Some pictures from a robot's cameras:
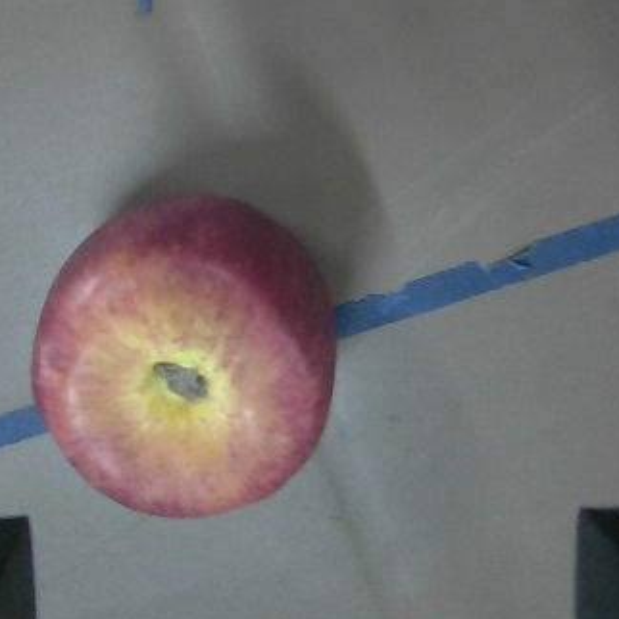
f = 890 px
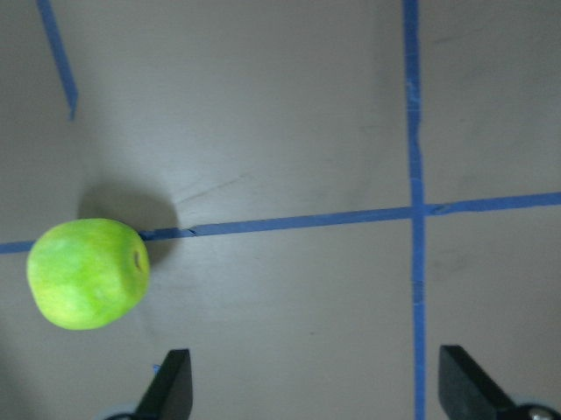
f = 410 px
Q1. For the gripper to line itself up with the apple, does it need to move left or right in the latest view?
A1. left

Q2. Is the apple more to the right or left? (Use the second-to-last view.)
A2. left

